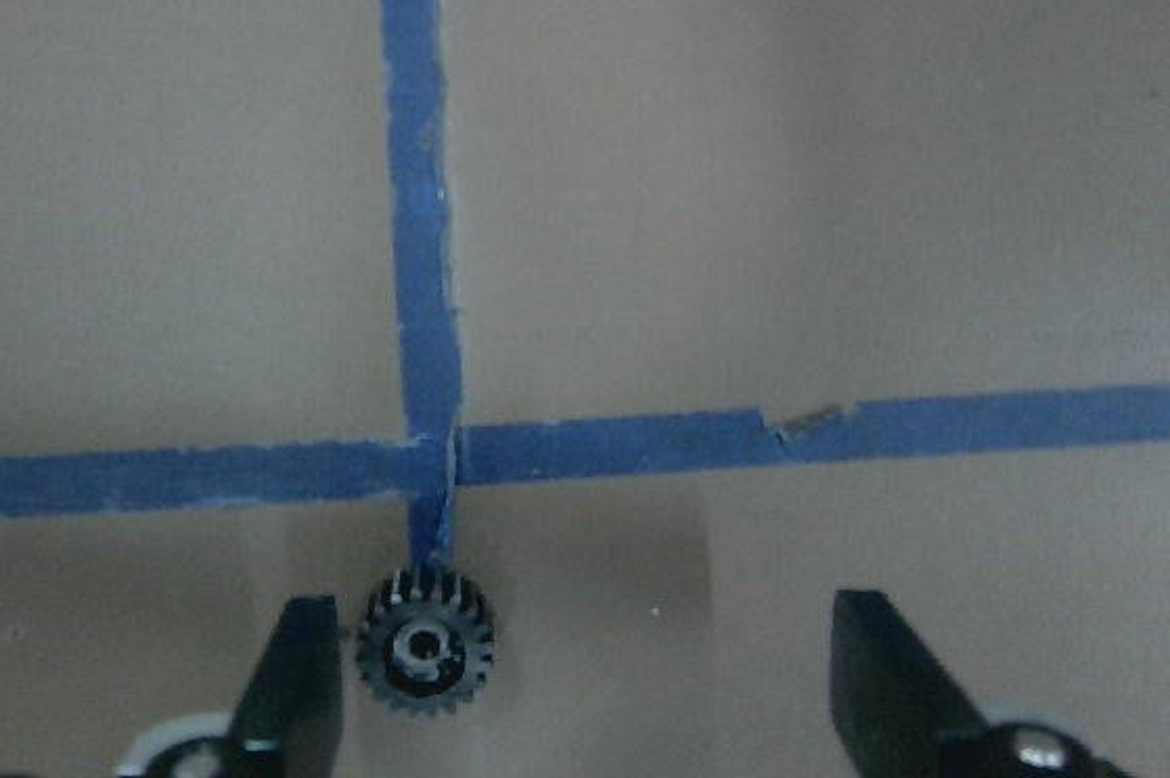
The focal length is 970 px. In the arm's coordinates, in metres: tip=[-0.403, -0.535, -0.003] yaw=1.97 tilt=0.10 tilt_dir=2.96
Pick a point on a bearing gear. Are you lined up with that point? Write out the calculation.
Bearing gear: at (428, 636)
Spot straight below the gripper: (578, 617)
Gap right in the image ~ -0.026 m
Gap up in the image ~ 0.000 m
Image right, in the arm's axes = (cos(yaw), sin(yaw)) = (cos(1.97), sin(1.97)) = (-0.389, 0.921)
Image up, in the arm's axes = (-sin(yaw), cos(yaw)) = (-0.921, -0.389)
Move = gap right * image right + gap up * image up = -0.026 * (-0.389, 0.921) + 0.000 * (-0.921, -0.389) = (0.010, -0.024) m
Target = tip + move = (-0.403, -0.535) + (0.010, -0.024) = (-0.393, -0.559) m
Length of the move = sqrt(0.010**2 + (-0.024)**2) = 0.026 m
Lined up (within 0.02 m)? 0.026 >= 0.02, so no
